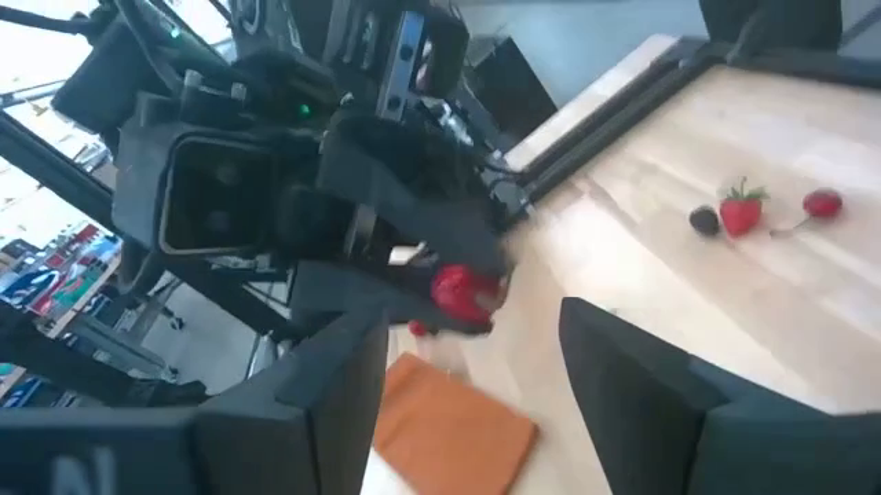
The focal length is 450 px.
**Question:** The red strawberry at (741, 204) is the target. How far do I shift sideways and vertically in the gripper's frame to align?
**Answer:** To center the red strawberry at (741, 204) on the tool axis, the gripper moves 25.5 cm right and 4.8 cm down.

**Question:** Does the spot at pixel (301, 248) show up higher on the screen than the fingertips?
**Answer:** Yes.

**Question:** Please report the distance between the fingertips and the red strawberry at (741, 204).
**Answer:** Right now, the red strawberry at (741, 204) is 38.6 cm from the gripper tips.

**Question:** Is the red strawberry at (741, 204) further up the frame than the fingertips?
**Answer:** Yes.

